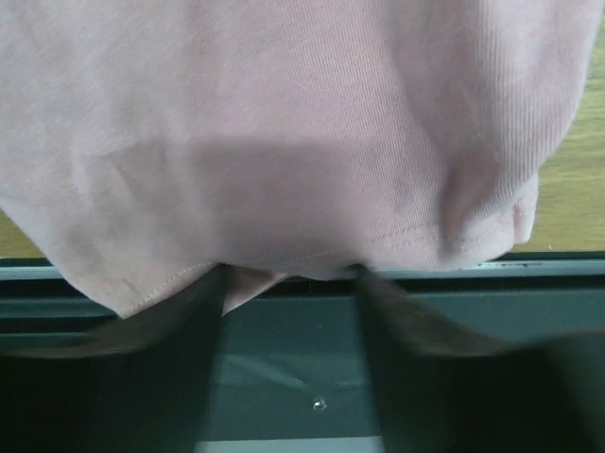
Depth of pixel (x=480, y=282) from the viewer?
14.8 centimetres

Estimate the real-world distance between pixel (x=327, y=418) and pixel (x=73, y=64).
20.0 centimetres

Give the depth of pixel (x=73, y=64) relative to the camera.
9.2 centimetres

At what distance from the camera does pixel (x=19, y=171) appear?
10.9 centimetres

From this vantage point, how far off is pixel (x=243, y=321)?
15.5 centimetres

